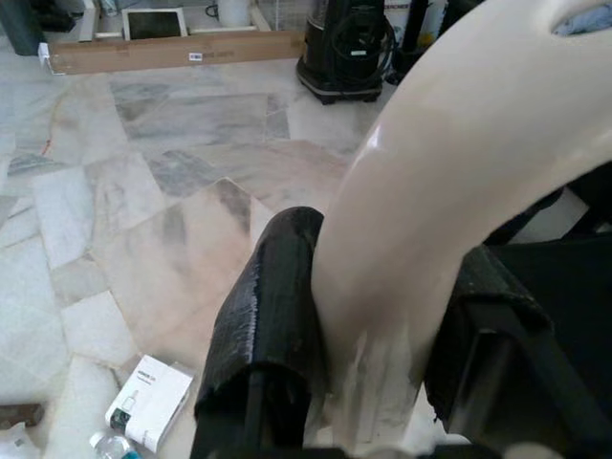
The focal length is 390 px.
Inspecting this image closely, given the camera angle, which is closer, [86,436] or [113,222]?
[86,436]

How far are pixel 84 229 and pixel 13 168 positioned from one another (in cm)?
35.6

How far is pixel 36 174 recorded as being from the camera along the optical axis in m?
1.13

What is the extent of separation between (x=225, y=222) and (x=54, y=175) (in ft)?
1.77

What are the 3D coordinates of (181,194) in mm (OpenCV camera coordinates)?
(-362, -89, 1117)

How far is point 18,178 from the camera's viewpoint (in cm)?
111.8

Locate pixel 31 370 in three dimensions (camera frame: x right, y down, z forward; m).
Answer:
(-0.555, 0.292, 0.780)

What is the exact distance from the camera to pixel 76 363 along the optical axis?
793 mm

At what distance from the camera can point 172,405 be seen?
2.337 feet

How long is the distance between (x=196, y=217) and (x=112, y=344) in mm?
382

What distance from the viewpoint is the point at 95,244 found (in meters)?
0.98

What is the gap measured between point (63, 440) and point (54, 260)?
0.43m

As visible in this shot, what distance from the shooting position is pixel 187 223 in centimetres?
105.0

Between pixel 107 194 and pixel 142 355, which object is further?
pixel 107 194

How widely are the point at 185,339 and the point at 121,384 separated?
0.470ft

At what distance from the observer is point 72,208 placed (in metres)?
1.06

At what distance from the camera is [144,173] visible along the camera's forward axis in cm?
116.4

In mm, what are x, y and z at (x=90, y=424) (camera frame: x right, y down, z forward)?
(-404, 370, 722)

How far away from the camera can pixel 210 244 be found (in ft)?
3.30

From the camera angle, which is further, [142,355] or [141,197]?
[141,197]
